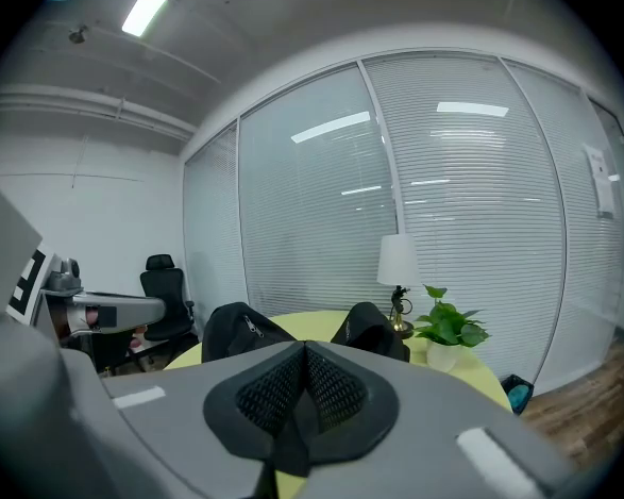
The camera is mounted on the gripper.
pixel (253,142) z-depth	114 centimeters
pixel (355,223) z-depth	84 centimeters
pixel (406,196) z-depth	73 centimeters
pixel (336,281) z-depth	89 centimeters
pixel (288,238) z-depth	102 centimeters
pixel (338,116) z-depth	85 centimeters
